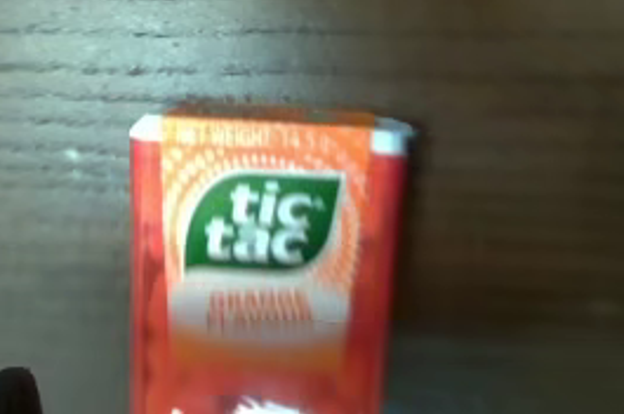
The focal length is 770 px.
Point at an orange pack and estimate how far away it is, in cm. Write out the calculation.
Pixel: (267, 184)
Endpoints: (133, 314), (387, 326)
Size in the image = sqrt((387 - 133)^2 + (326 - 314)^2) = 254 px
True size ≈ 3.6 cm
Depth = focal length * true size / size in the image = 770 * 3.6 / 254 = 10.9 cm
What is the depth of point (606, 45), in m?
0.116
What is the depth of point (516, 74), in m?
0.117
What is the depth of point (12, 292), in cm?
12.2
